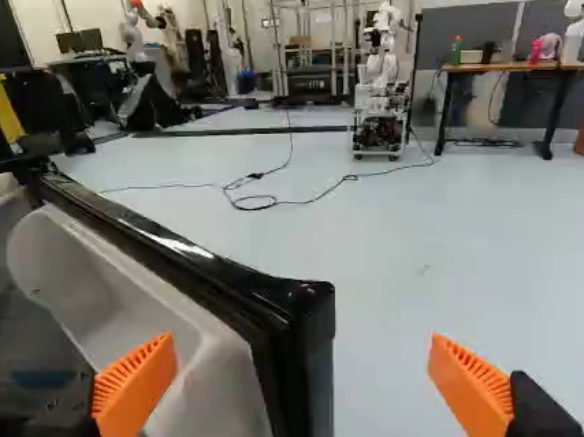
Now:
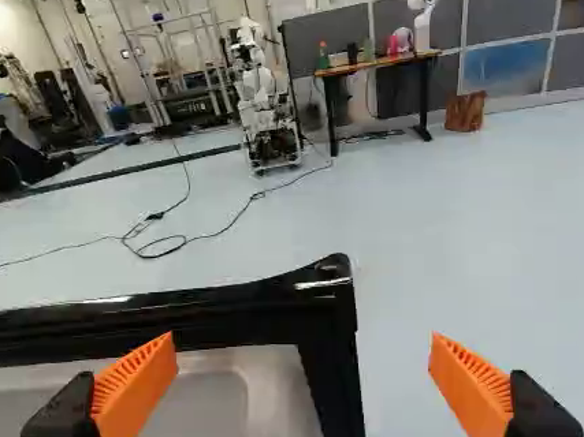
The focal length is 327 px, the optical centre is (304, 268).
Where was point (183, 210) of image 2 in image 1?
[279, 176]
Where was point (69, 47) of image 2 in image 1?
[218, 9]
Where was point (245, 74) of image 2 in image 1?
[370, 58]
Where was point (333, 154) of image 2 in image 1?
[436, 153]
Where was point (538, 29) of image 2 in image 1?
out of view
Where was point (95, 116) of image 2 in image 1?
[225, 78]
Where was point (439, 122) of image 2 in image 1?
[567, 142]
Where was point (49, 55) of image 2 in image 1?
[201, 14]
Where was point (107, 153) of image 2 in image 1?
[228, 113]
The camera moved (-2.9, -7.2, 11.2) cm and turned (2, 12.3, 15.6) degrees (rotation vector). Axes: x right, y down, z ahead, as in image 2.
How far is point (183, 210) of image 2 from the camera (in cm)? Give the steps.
Same point in image 1: (279, 176)
Lens distortion: small
With the camera's turn undone = (279, 176) rotated by (-2, -12.3, -15.6) degrees = (184, 204)
Parallax in y = 204 − 210 = -6 px, too small to triangulate
Estimated depth ≈ 258.9 cm
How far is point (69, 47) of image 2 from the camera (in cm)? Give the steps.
Same point in image 1: (218, 9)
Lens distortion: too large to triangulate
Estimated depth ≈ 686.7 cm
